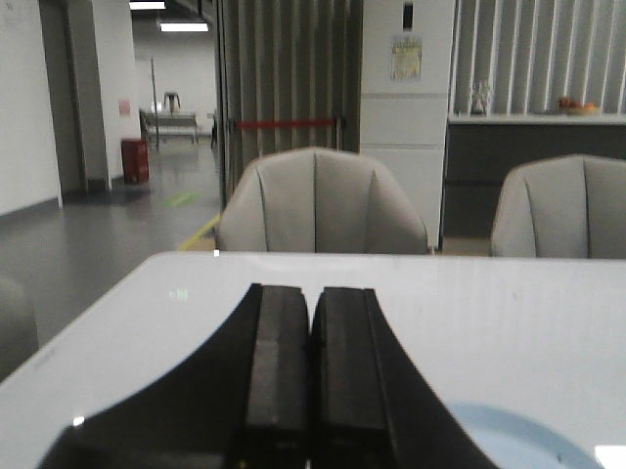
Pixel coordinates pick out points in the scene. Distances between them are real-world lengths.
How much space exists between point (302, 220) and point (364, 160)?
0.219 metres

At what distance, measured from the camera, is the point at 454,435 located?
70mm

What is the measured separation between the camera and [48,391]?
18.99 inches

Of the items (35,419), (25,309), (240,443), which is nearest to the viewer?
(240,443)

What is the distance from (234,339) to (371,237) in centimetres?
107.3

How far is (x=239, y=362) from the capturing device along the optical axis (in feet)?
0.269

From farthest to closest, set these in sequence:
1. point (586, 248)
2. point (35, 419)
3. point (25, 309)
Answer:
point (586, 248) > point (25, 309) > point (35, 419)

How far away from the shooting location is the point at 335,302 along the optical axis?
4.20 inches

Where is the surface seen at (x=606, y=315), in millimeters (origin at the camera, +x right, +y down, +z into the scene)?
(404, 141, 667)

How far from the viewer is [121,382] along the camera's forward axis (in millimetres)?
499

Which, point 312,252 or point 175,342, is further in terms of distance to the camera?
point 312,252

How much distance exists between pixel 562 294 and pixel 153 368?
1.955 ft

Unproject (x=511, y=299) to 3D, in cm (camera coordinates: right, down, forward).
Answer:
(29.4, 12.9, 71.9)

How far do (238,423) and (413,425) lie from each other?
0.026 m

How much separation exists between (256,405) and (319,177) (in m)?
1.145

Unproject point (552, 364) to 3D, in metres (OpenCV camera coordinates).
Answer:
(0.265, 0.169, 0.537)

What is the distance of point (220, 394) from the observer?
0.074 meters

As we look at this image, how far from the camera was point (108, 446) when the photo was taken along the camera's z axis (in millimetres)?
61

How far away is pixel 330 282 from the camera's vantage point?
2.553ft

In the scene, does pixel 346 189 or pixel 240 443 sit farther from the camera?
pixel 346 189

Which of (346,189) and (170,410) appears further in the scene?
(346,189)

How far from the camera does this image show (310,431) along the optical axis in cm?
7.2

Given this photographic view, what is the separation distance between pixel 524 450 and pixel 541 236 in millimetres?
741
